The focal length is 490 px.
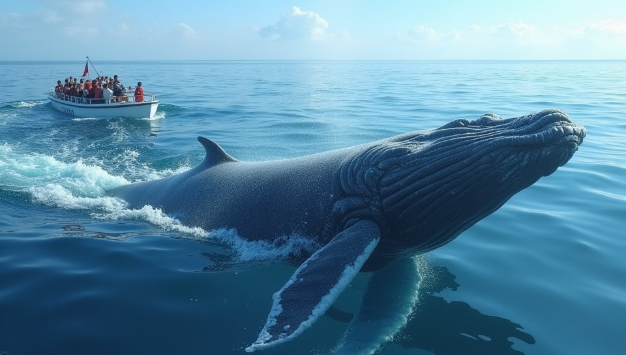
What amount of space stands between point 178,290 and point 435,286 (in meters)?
4.21

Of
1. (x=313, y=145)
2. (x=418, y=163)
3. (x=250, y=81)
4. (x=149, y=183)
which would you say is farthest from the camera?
(x=250, y=81)

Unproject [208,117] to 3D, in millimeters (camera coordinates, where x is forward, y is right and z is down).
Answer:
(33312, -7170, -4088)

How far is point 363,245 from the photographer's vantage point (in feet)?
21.4

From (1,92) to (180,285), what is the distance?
2047 inches

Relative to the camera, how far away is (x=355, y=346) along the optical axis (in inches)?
245

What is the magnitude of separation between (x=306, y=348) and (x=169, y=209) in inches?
241

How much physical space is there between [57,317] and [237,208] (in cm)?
359

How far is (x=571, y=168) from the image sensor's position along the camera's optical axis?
16219 millimetres

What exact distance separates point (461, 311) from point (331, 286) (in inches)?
105

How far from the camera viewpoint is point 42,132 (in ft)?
90.4

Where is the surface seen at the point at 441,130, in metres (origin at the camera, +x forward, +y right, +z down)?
(7.43, 1.96, -0.71)

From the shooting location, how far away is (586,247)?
9.82 meters

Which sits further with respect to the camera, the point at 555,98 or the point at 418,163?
the point at 555,98

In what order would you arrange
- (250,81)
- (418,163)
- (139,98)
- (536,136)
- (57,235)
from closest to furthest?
(536,136) < (418,163) < (57,235) < (139,98) < (250,81)

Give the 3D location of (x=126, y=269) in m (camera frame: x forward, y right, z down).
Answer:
(8.62, -3.31, 1.62)

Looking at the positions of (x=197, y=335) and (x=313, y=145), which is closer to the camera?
(x=197, y=335)

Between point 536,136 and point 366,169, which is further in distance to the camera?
point 366,169

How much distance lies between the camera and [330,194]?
7.89 meters

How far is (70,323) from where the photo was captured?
6.70 metres

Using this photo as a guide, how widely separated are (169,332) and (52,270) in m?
3.30

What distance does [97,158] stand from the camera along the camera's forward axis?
20328 mm

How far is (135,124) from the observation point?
3198cm
